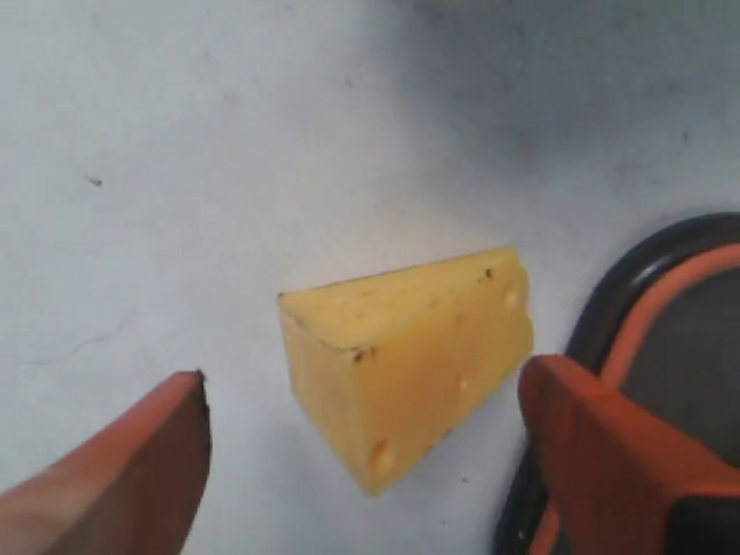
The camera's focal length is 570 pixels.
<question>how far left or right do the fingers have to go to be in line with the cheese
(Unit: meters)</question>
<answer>0.005 m right.</answer>
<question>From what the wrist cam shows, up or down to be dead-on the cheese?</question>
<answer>Up.</answer>
